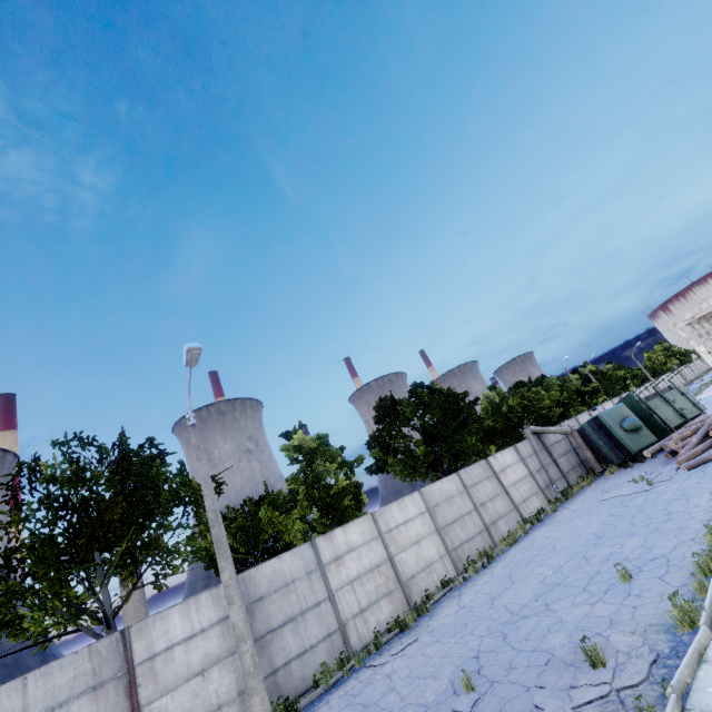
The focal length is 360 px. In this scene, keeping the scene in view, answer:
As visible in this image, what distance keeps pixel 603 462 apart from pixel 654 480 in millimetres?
7493

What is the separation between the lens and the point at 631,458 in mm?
22031

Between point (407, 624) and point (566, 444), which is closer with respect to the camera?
point (407, 624)

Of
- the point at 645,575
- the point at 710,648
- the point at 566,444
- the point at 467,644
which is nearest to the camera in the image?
the point at 710,648

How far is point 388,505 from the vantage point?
15.4 metres

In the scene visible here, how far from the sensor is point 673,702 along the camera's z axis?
4559mm

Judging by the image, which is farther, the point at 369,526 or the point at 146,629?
the point at 369,526

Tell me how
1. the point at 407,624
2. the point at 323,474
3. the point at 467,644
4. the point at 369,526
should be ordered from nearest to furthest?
the point at 467,644 → the point at 407,624 → the point at 369,526 → the point at 323,474

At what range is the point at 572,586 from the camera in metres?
9.37

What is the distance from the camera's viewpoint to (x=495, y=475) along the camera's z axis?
65.1ft

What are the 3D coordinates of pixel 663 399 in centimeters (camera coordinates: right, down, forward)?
(2102, 300, 2433)

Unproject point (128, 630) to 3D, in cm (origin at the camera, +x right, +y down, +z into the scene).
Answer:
(-607, 731, 949)

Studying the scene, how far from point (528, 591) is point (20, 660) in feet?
275

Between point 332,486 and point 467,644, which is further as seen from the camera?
point 332,486

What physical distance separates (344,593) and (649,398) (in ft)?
80.9

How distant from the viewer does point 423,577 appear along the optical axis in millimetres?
14344

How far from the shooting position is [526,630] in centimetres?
829

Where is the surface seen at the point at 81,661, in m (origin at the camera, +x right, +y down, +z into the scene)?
(-6.81, 7.58, 8.84)

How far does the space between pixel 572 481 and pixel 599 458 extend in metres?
2.20

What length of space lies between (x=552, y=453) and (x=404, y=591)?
14.7 m

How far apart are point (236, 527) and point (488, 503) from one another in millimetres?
12553

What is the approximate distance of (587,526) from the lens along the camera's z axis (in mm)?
13648

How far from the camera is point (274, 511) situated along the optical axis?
1659cm
